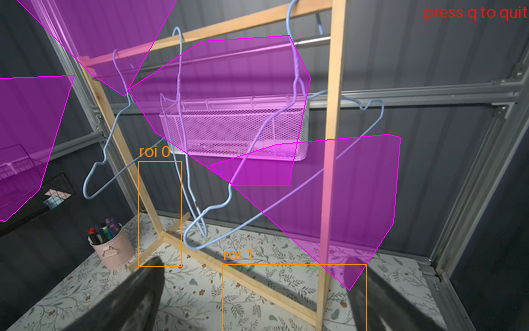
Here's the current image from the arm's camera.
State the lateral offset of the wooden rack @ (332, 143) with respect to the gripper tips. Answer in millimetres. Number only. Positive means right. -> 91
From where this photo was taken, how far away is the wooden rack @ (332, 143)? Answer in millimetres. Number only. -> 227
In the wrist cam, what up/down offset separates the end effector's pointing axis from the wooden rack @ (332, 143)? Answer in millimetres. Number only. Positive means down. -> -6
